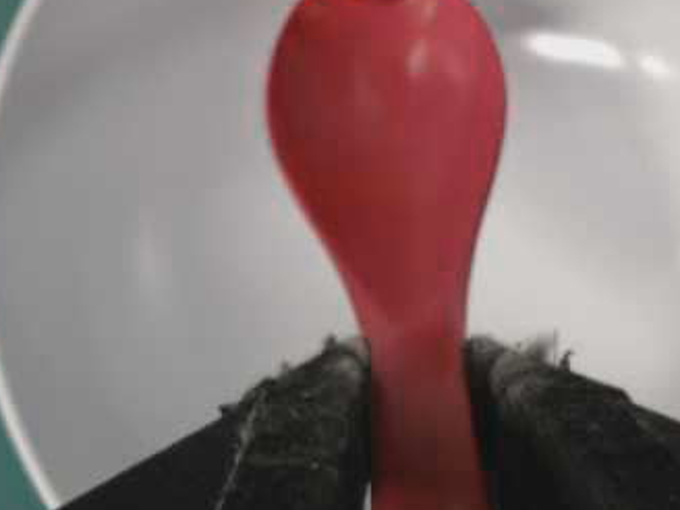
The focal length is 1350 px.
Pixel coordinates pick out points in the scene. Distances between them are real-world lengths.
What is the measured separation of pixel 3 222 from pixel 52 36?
0.031m

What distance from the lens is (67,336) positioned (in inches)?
8.84

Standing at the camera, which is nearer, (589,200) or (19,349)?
(19,349)

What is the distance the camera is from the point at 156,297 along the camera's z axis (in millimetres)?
241

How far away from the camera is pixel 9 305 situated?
21.7 cm

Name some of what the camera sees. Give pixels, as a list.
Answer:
- glossy pink-magenta spoon [390,150]

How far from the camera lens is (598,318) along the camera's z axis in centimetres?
25.1

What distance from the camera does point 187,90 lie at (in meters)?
0.244

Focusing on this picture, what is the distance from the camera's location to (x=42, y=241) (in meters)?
0.224

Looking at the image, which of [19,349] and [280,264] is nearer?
[19,349]

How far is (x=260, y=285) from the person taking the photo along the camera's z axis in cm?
25.3

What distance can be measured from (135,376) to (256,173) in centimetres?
4.5

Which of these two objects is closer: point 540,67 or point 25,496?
point 540,67

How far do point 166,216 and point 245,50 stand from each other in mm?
33

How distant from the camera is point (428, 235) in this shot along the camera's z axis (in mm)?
170

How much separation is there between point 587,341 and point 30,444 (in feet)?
0.341

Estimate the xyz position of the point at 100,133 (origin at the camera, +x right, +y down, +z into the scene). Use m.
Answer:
(-0.041, -0.021, 0.233)

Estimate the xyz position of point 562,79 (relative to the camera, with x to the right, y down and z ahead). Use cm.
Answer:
(4.1, -3.2, 25.0)
